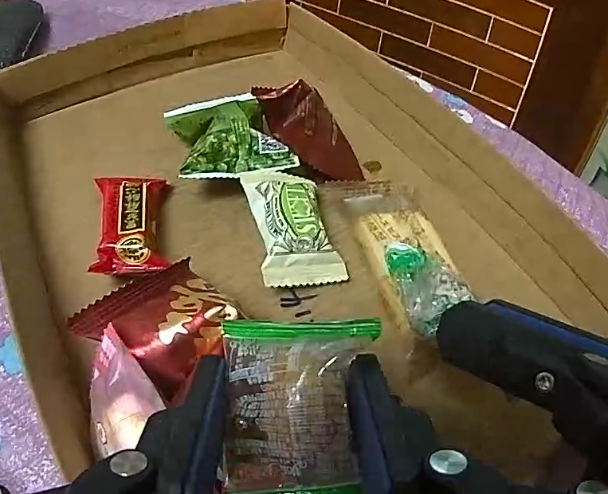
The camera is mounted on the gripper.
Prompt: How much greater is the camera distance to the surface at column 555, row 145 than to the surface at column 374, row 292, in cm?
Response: 62.0 centimetres

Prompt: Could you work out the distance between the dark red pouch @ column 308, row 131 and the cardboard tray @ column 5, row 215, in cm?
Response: 13.7 centimetres

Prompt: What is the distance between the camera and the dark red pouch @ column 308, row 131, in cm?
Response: 21.5 centimetres

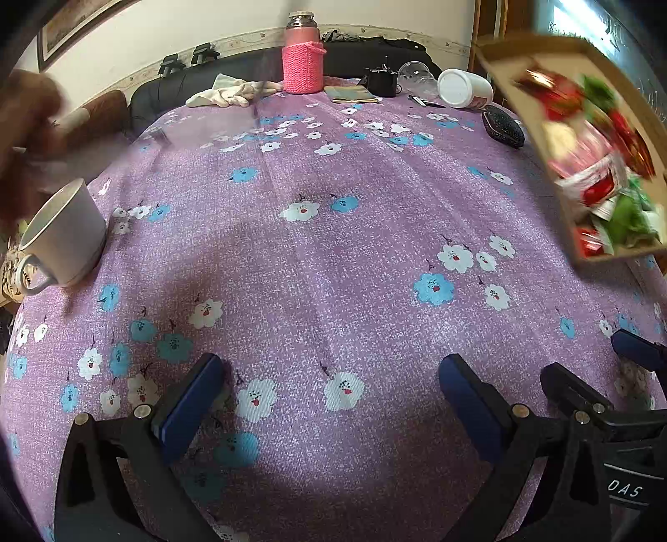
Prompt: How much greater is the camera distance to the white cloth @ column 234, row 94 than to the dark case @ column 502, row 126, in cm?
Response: 9.3 centimetres

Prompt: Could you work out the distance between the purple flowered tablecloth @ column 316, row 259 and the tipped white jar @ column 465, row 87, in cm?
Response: 46.9 centimetres

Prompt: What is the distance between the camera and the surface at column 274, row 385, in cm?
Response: 10.7 centimetres

